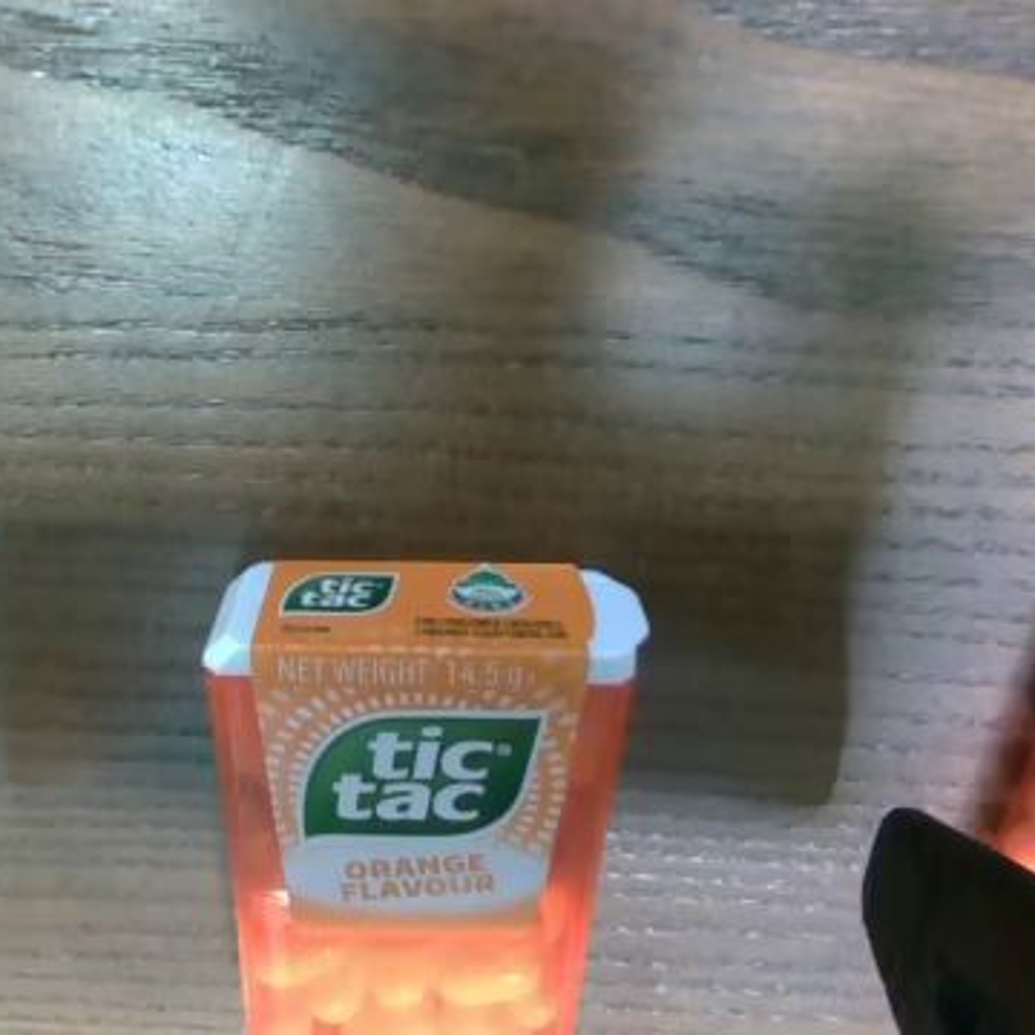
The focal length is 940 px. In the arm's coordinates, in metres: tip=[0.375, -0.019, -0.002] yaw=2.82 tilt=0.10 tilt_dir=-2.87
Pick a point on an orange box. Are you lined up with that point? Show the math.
Orange box: at (418, 685)
Going straight down, the gripper lands at: (405, 864)
Gap right in the image ≈ 0.002 m
Gap up in the image ≈ 0.026 m
Image right, in the arm's axes = (cos(yaw), sin(yaw)) = (cos(2.82), sin(2.82)) = (-0.949, 0.316)
Image up, in the arm's axes = (-sin(yaw), cos(yaw)) = (-0.316, -0.949)
Move = gap right × image right + gap up × image up = 0.002 × (-0.949, 0.316) + 0.026 × (-0.316, -0.949) = (-0.010, -0.024) m
Goal = tip + move = (0.375, -0.019) + (-0.010, -0.024) = (0.365, -0.043) m
Length of the move = √((-0.010)² + (-0.024)²) = 0.026 m
Lined up (within 0.02 m)? 0.026 ≥ 0.02, so no
